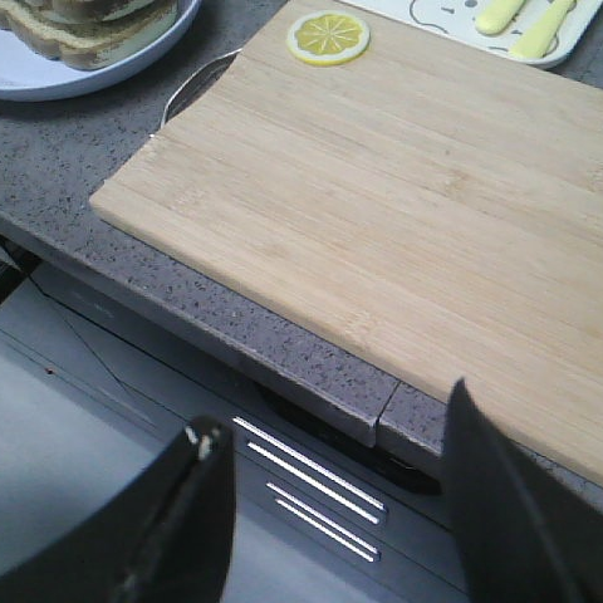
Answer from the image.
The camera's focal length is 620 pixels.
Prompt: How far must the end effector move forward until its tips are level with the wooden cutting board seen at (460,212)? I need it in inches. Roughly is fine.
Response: 10in

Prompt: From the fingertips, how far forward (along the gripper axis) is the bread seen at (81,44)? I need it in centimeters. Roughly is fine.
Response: 37cm

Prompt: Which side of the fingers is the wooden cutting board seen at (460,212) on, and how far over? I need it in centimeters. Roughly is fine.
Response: 7cm right

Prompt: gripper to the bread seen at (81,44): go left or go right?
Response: left

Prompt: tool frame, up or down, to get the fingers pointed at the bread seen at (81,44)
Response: up

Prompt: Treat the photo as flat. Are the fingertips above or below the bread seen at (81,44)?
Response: below

